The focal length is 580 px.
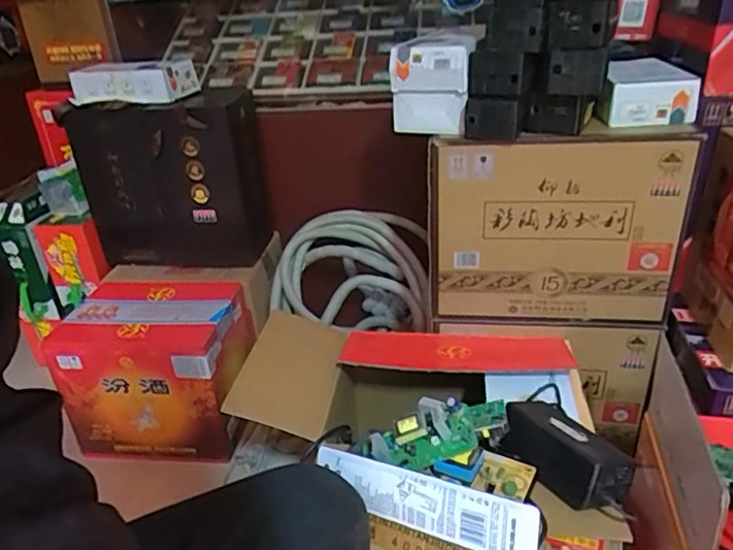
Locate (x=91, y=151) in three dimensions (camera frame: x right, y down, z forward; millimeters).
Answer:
(-565, -253, 1185)

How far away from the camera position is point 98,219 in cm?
126.0

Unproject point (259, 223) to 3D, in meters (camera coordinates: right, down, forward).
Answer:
(-0.236, -0.113, 1.272)

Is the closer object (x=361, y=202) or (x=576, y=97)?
(x=576, y=97)

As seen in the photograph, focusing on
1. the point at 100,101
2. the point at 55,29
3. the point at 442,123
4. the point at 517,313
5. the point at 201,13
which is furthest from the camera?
the point at 201,13

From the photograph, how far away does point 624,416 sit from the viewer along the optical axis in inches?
41.73

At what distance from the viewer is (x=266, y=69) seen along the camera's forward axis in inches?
50.49

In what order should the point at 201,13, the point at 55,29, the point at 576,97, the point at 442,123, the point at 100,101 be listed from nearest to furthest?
1. the point at 576,97
2. the point at 442,123
3. the point at 100,101
4. the point at 55,29
5. the point at 201,13

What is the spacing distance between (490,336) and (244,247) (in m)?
0.58

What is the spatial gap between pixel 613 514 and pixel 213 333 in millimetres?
727

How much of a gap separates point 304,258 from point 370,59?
0.45 meters

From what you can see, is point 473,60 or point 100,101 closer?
point 473,60

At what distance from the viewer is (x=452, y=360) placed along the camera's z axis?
929 mm

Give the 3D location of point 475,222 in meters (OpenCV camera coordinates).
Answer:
(0.173, -0.083, 0.923)

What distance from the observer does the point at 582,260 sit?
3.044ft

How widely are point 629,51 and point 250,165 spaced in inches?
29.30

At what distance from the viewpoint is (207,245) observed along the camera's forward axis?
1252 millimetres

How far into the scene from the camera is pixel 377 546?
1.910ft

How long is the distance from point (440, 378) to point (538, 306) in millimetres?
210

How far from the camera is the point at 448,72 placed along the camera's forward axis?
813mm

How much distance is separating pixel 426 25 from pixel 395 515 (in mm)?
1124

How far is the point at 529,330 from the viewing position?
3.264 ft

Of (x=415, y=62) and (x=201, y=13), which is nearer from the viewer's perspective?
(x=415, y=62)
